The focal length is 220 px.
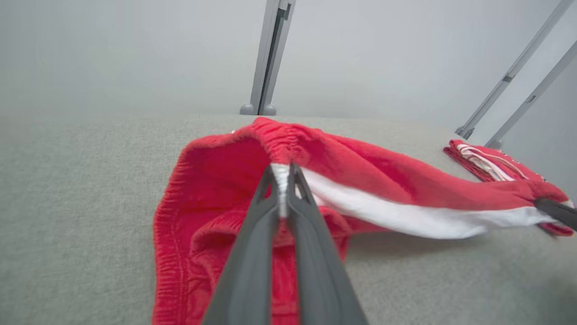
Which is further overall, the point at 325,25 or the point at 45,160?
the point at 325,25

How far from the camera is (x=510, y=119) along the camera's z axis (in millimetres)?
941

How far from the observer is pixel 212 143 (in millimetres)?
137

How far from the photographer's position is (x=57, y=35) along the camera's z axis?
407 mm

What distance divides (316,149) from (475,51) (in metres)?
1.023

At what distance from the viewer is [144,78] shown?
51.0 cm

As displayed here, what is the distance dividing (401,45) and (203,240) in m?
0.782

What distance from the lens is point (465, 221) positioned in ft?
0.548

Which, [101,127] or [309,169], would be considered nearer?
[309,169]

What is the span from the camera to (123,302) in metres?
0.123

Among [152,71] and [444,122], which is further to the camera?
[444,122]

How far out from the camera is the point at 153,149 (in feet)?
0.770

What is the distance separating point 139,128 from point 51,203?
0.414 feet

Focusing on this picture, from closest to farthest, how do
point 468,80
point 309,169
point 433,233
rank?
point 309,169
point 433,233
point 468,80

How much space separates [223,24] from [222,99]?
0.610 feet

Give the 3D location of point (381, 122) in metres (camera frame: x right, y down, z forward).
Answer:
(0.197, -0.072, 0.466)

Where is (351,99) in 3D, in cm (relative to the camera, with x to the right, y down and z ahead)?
(21.9, -19.3, 75.9)

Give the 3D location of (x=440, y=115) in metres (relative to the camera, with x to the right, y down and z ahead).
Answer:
(0.680, -0.182, 0.971)

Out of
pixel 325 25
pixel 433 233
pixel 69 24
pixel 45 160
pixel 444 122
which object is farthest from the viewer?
pixel 444 122

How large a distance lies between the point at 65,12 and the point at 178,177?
20.22 inches

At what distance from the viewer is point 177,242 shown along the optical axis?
15.3cm

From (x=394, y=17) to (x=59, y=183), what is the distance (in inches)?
30.64

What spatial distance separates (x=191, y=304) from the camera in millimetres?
127
